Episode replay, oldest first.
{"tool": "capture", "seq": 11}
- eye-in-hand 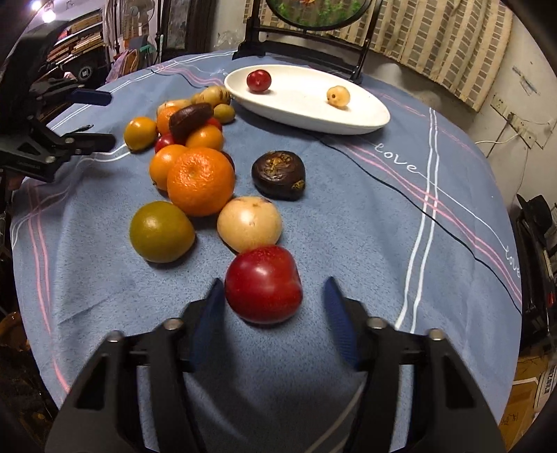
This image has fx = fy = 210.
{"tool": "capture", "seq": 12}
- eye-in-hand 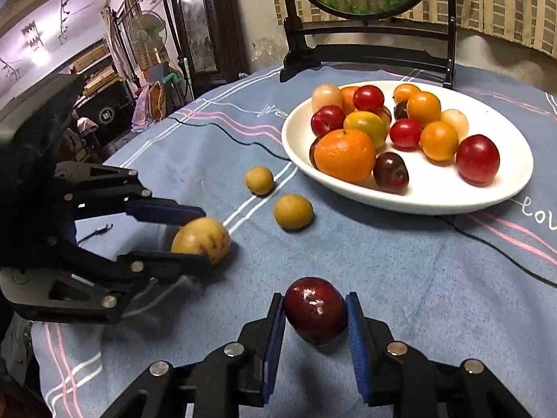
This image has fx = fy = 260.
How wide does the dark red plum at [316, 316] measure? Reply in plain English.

Width-wise, the dark red plum at [316, 316] comes in at 3 centimetres.

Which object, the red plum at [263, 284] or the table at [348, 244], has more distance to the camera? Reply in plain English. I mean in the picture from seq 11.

Ranking the red plum at [263, 284] and the table at [348, 244] by depth, the farther comes out as the table.

